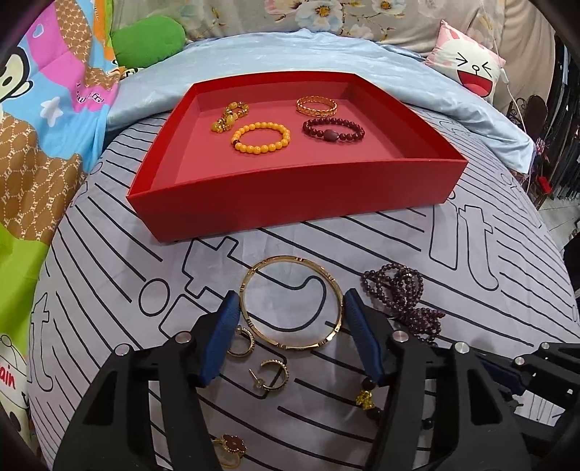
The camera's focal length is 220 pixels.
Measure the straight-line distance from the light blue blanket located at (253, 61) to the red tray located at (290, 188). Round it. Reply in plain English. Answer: The distance is about 16 in.
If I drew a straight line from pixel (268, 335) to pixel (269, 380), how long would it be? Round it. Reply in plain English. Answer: About 1 in apart.
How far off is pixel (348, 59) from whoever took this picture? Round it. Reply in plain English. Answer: Estimated at 16 in.
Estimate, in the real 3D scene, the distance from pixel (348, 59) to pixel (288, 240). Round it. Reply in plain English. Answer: They're about 20 in apart.
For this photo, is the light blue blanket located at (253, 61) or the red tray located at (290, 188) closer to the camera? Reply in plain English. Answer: That's the red tray.
